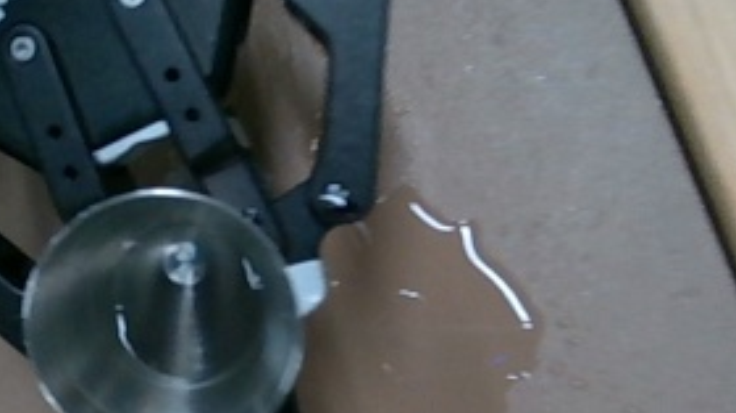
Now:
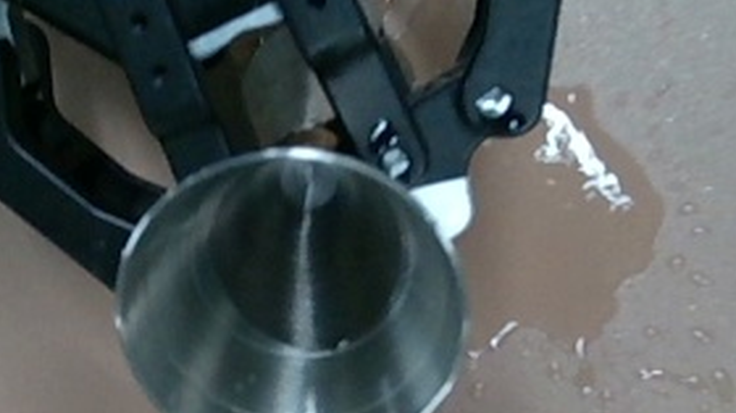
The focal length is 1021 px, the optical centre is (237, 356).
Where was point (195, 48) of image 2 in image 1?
[99, 156]
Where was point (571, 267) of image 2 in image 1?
[467, 372]
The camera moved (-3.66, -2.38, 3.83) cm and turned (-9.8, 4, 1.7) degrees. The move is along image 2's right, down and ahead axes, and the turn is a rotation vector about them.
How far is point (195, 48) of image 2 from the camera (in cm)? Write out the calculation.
Same point in image 1: (99, 156)
Lens distortion: small
Without the rotation = (99, 156) rotated by (9.8, -4, -1.7) degrees = (8, -32)
Disparity in x = 8 − 195 = -187 px
Pixels from centre = 8 − 237 = -229 px
Depth = (focal length × move right − pixels from centre × move ahead) ÷ disparity = (1021 × (-3.66) − (-229) × 3.83) ÷ (-187) = (-3736.86 − (-877.07)) ÷ (-187) = -2859.79 ÷ (-187) = 15.3 cm
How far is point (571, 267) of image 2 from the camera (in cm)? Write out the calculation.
Same point in image 1: (467, 372)
Lens distortion: small
Without the rotation = (467, 372) rotated by (9.8, -4, -1.7) degrees = (393, 191)
Disparity in x = 393 − 571 = -178 px
Pixels from centre = 393 − 237 = 156 px
Depth = (focal length × move right − pixels from centre × move ahead) ÷ disparity = (1021 × (-3.66) − 156 × 3.83) ÷ (-178) = (-3736.86 − 597.48) ÷ (-178) = -4334.34 ÷ (-178) = 24.4 cm
